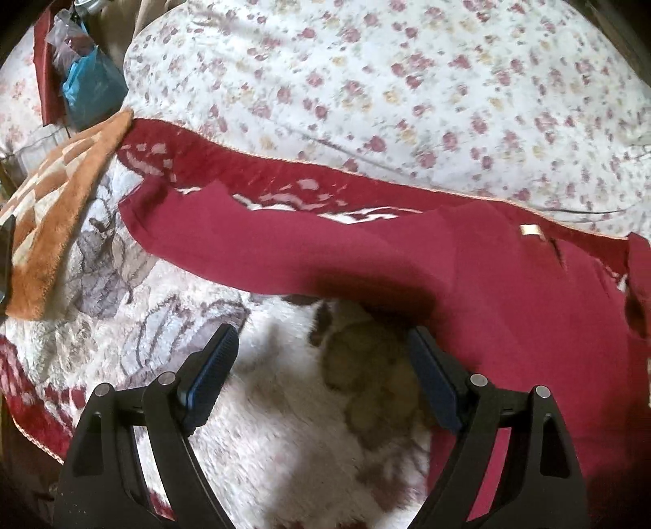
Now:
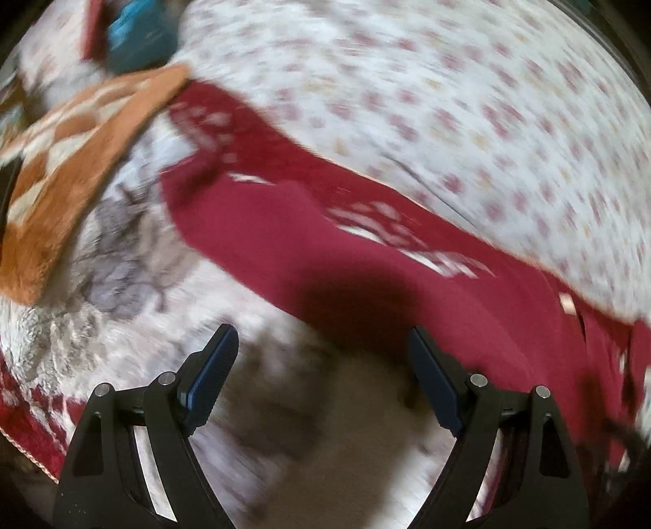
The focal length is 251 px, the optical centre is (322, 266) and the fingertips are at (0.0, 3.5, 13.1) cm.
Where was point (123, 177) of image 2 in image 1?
[93, 212]
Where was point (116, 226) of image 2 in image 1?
[93, 250]
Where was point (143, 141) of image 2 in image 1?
[103, 182]
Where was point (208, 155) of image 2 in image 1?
[155, 180]
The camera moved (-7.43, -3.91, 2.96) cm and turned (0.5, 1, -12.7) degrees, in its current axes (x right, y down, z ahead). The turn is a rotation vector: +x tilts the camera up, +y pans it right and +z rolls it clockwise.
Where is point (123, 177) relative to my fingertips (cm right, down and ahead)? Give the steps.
In image 1: (93, 212)
Lens distortion: too large to triangulate
Estimated depth ≈ 17.3 cm
Right of the camera ≈ -19.0 cm
Down from the camera ≈ -8.6 cm
From the fingertips = (right, down, depth) − fingertips = (-19.0, -8.6, 17.3) − (0.0, 3.5, 13.1) = (-19.0, -12.1, 4.2) cm
Would closing now pinch that exact spot? no
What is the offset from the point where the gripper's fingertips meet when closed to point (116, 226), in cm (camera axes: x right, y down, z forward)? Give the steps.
In image 1: (93, 250)
Lens distortion: too large to triangulate
Estimated depth ≈ 16.7 cm
Right of the camera ≈ -18.4 cm
Down from the camera ≈ -3.6 cm
From the fingertips = (right, down, depth) − fingertips = (-18.4, -3.6, 16.7) − (0.0, 3.5, 13.1) = (-18.4, -7.1, 3.6) cm
Would closing now pinch that exact spot? no
